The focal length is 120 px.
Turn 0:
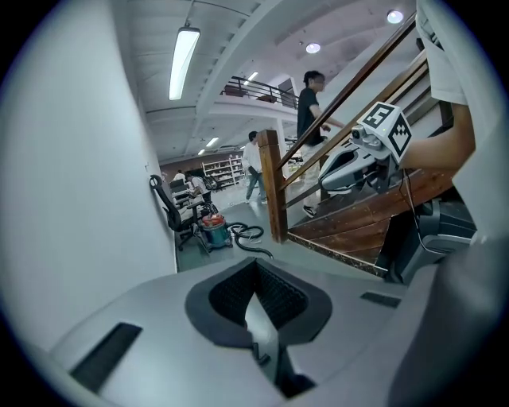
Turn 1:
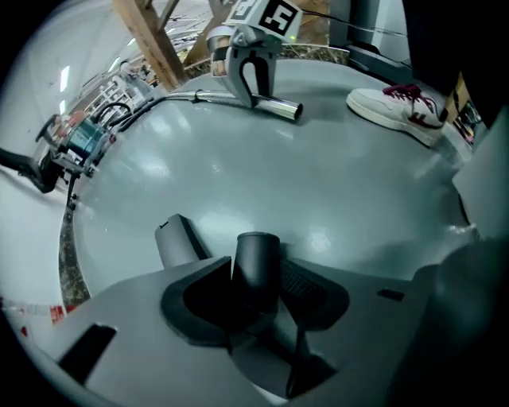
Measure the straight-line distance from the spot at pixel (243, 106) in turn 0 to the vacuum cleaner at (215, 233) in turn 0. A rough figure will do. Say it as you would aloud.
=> eleven feet
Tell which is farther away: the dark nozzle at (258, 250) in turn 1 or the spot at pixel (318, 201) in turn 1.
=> the spot at pixel (318, 201) in turn 1
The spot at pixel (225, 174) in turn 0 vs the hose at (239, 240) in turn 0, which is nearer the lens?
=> the hose at (239, 240) in turn 0
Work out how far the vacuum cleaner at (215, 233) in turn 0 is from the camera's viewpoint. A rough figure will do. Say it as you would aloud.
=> five feet
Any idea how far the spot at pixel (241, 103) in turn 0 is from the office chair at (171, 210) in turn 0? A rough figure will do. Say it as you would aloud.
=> ten feet
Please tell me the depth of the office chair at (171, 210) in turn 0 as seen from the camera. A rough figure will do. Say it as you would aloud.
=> five feet
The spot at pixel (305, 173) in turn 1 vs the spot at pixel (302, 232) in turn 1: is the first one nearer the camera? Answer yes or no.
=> no
